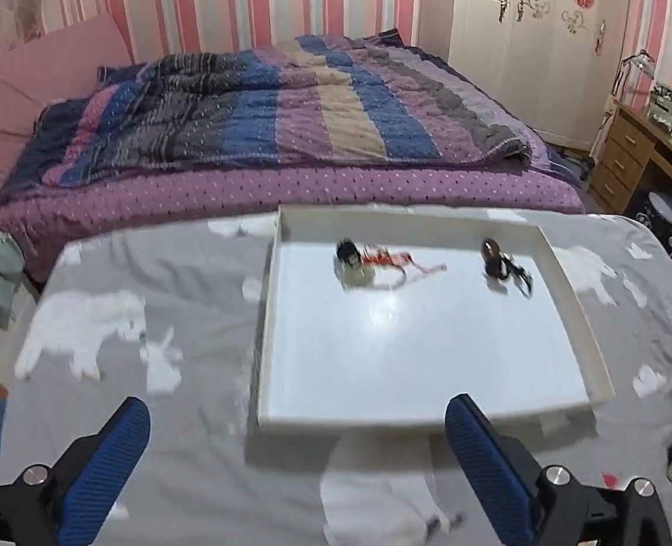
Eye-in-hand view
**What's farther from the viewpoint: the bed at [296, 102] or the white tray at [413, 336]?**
bed

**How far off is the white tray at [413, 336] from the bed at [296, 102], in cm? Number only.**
117

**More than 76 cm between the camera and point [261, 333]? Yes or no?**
no

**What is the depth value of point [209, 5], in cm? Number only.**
195

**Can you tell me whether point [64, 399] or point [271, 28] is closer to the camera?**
point [64, 399]

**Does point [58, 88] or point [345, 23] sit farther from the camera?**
point [345, 23]

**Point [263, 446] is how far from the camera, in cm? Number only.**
25

